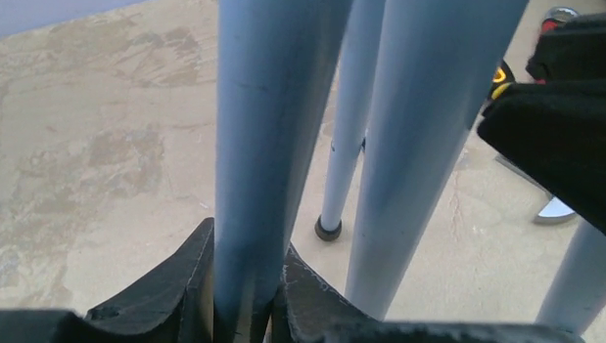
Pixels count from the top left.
the depth at the surface at (188, 264)?
(A) 0.099 m
(B) 0.184 m
A
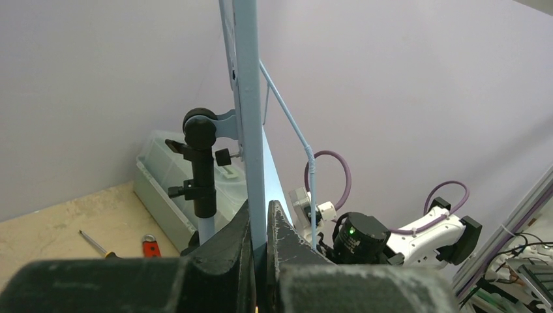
the depth at the surface at (253, 106)?
(A) 0.137 m
(B) 0.076 m
B
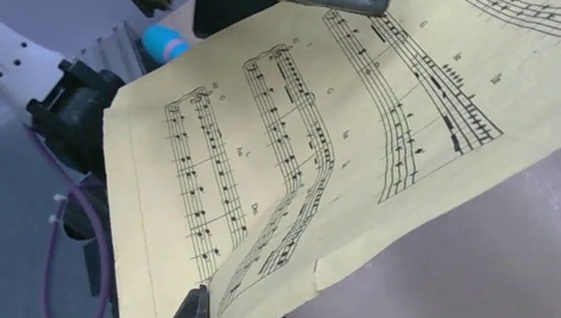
the depth at the surface at (41, 154)?
(A) 0.409 m
(B) 0.653 m
B
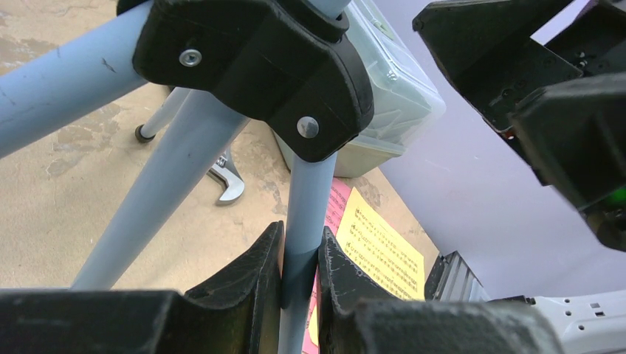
the depth at the surface at (125, 66)?
(A) 0.015 m
(B) 0.033 m
(C) 0.146 m
(D) 0.069 m
D
